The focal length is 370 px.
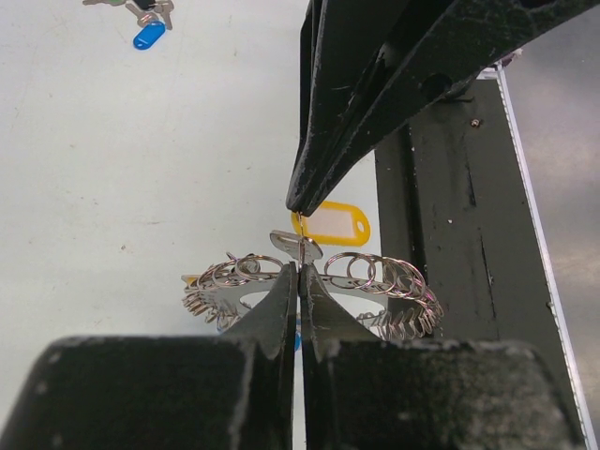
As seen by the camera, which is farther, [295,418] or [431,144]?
[431,144]

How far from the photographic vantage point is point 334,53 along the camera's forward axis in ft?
0.33

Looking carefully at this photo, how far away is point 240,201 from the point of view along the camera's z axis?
369 millimetres

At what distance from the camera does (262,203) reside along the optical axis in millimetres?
369

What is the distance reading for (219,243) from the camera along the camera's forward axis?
351 millimetres

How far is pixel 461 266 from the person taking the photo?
1.155 ft

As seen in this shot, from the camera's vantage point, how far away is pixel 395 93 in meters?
0.10

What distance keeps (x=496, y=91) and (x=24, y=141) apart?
1.757 ft

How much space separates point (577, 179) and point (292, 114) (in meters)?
0.32

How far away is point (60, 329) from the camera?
31.4cm

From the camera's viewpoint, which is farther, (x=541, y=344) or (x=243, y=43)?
(x=243, y=43)

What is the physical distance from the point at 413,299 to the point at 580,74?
18.06 inches

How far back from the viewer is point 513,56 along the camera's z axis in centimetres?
46.0

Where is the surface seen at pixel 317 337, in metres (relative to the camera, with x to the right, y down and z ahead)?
(0.003, 0.023, 0.077)

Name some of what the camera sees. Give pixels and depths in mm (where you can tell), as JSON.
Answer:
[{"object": "keyring", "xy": [387, 278]}, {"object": "yellow plastic tag", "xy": [333, 225], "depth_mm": 182}]

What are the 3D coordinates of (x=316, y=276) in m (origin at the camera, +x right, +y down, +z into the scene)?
(0.005, 0.017, 0.128)

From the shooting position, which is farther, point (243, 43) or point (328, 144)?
point (243, 43)

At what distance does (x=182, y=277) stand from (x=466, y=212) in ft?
0.94
